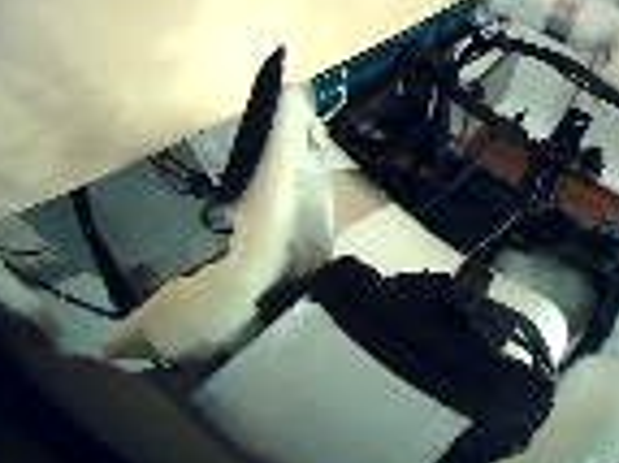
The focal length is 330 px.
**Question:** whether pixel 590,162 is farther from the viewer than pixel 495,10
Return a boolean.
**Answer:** false

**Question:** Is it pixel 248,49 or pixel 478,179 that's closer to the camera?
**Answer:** pixel 248,49

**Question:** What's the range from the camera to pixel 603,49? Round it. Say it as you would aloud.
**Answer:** thirty-one centimetres

